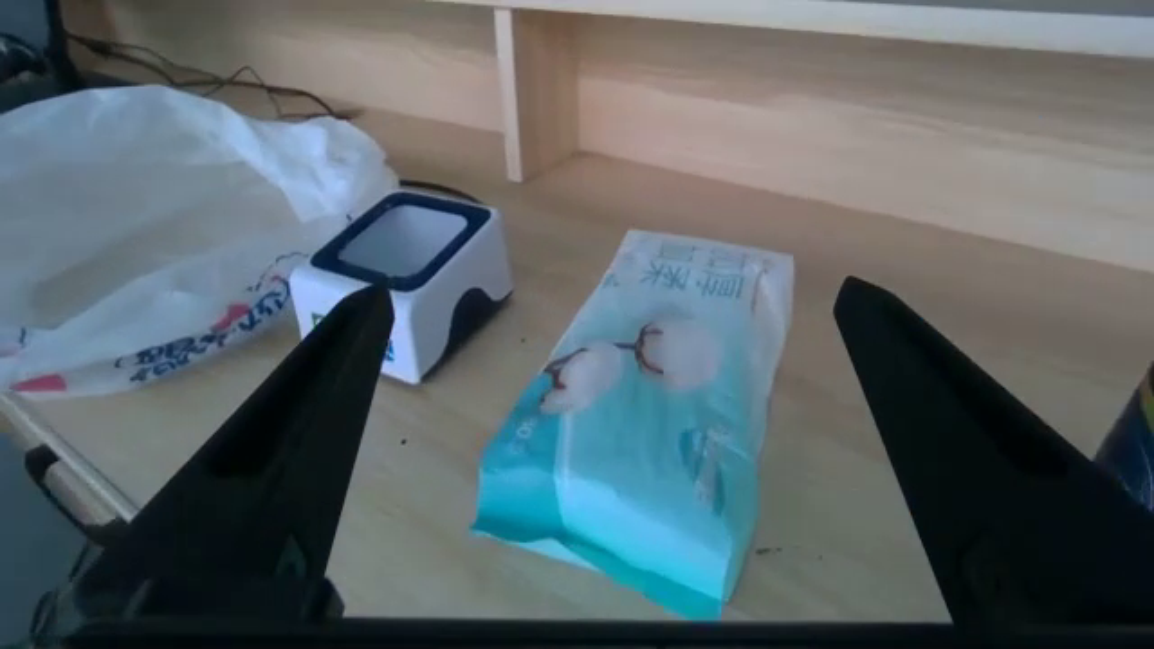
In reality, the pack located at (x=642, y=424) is 0.11 m wide.
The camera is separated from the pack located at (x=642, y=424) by 0.24 m.
